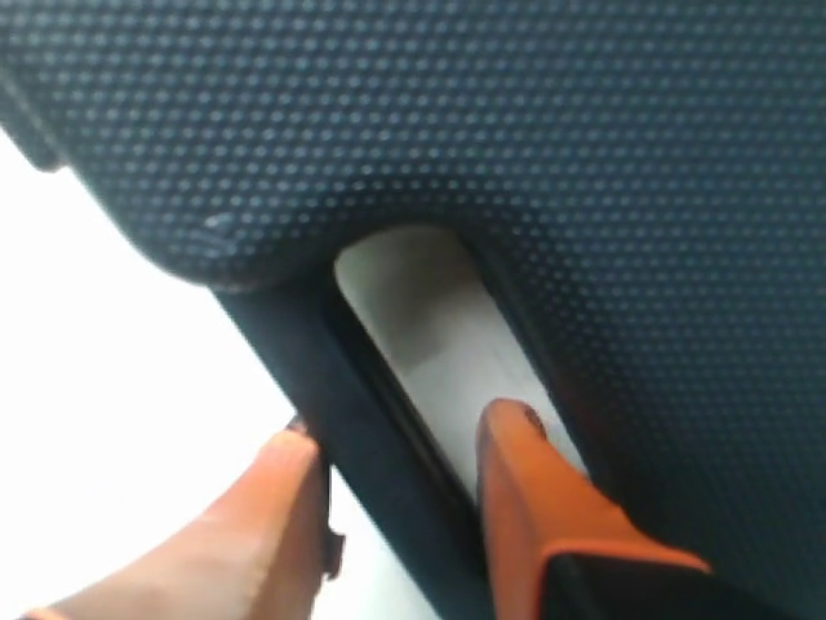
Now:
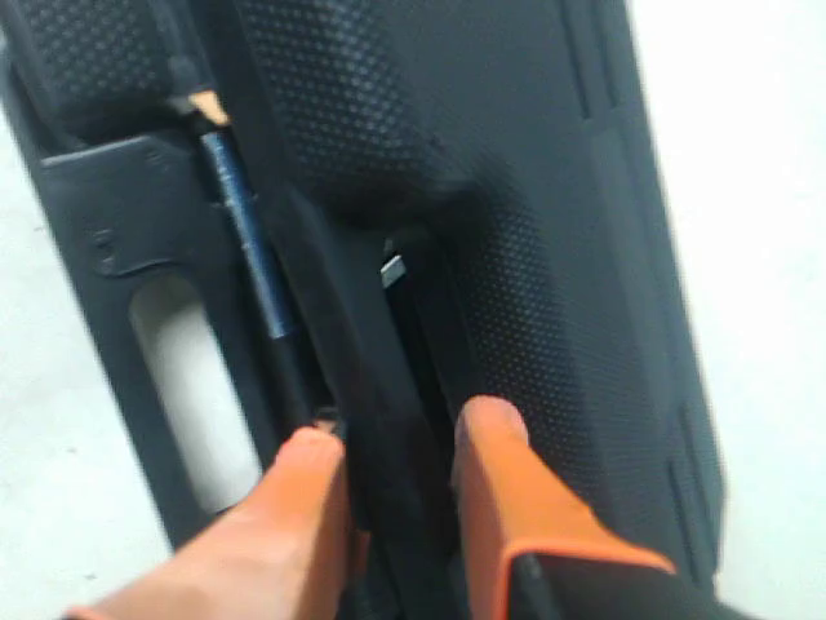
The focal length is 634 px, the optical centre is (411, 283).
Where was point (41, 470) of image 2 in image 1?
[215, 476]
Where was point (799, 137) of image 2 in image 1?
out of view
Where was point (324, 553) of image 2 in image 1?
on the gripper
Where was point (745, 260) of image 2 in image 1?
out of view
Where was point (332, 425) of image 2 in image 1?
on the gripper
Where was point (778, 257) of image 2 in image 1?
out of view
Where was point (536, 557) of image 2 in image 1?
on the gripper
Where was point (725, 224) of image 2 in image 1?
out of view
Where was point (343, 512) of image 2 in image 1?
on the gripper
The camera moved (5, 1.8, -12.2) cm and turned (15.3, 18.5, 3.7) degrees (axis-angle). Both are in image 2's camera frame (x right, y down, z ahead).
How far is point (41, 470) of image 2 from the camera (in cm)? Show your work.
In image 1: (215, 476)
Lens distortion: small
With the camera's turn undone = (215, 476) rotated by (-15.3, -18.5, -3.7) degrees = (-75, 771)
Parallax in y = 771 - 470 = 301 px
Pixels from centre = 771 - 283 = 488 px
Depth = (focal length * move down - pixels from centre * move ahead) / parallax = (634 * 1.8 - 488 * (-12.2)) / 301 = (1141.2 - (-5953.6)) / 301 = 7094.8 / 301 = 23.6 cm
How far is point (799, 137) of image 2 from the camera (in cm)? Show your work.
In image 1: out of view, so can't triangulate
Depth: about 36.9 cm
